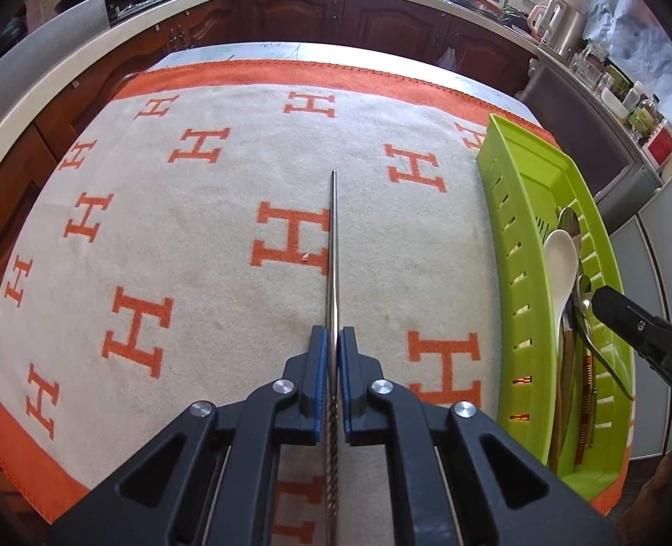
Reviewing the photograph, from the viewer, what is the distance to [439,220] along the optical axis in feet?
0.566

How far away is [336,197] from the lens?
0.169 metres

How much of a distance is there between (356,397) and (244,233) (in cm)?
11.2

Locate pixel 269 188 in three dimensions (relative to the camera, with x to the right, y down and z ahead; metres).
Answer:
(-0.044, -0.055, 0.167)

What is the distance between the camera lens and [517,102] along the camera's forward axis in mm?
337

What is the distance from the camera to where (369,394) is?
81 millimetres

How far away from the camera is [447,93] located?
0.876ft

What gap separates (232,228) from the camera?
0.497 feet

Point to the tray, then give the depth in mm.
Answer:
(508, 249), 152 mm

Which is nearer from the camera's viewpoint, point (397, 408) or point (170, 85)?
point (397, 408)

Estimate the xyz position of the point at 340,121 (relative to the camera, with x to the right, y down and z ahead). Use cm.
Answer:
(0.4, -13.1, 20.7)

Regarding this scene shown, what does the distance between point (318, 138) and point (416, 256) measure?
0.393ft

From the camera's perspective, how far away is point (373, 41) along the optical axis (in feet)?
2.169

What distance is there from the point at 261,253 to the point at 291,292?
2.8 centimetres

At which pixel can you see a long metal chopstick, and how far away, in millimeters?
(334, 249), 152 millimeters

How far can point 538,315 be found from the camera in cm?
11.0

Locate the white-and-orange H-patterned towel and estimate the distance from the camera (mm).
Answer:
[188, 258], 140 mm

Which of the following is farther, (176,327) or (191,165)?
(191,165)

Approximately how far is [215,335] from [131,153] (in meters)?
0.190

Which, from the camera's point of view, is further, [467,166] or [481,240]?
[467,166]
